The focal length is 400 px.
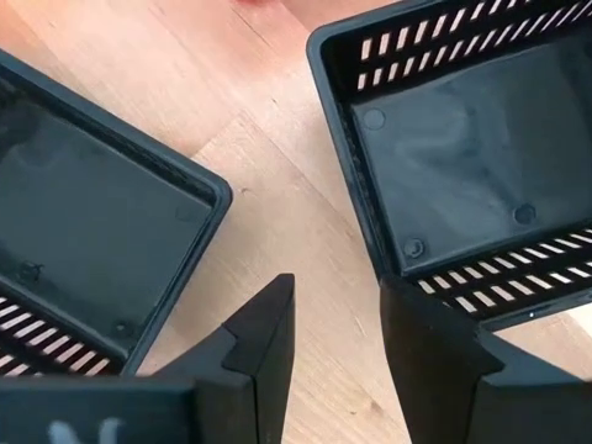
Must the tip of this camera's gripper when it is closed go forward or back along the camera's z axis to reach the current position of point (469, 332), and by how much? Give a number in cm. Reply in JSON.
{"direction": "back", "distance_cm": 3.9}

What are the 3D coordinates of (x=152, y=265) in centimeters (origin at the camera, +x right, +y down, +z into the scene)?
(-6.5, 2.0, 18.4)

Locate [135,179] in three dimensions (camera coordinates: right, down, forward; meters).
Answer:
(-0.073, -0.019, 0.184)

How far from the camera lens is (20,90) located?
18.3 centimetres

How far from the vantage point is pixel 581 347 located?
0.183 m

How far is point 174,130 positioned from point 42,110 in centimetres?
6.2

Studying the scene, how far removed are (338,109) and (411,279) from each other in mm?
86

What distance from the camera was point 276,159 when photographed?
0.587 feet

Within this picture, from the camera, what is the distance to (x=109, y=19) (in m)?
0.184

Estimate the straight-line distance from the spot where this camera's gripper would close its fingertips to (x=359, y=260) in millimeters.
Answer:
71

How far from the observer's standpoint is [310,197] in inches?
7.02

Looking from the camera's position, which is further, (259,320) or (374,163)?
(374,163)

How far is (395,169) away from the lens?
0.584 ft

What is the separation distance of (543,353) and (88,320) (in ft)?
0.694

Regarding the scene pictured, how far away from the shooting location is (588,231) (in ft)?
0.565

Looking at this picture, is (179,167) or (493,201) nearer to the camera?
(179,167)

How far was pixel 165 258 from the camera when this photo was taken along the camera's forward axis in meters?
0.184

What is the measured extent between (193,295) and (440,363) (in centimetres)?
13.3

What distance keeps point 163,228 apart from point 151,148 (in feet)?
0.199

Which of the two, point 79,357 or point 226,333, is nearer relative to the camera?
point 226,333

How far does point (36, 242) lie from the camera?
0.187 m

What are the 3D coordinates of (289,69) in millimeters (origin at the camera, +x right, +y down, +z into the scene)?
(-3, -68, 178)

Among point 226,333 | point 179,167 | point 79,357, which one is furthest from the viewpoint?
point 79,357

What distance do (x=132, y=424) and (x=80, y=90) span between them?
0.616 feet

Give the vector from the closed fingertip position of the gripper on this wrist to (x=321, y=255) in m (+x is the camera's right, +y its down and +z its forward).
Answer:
(-0.002, -0.004, 0.070)

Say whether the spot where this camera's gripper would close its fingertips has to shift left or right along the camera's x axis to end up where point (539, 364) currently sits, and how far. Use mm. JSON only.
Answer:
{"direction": "right", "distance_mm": 24}

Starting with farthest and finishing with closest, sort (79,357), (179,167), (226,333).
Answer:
(79,357) > (179,167) > (226,333)
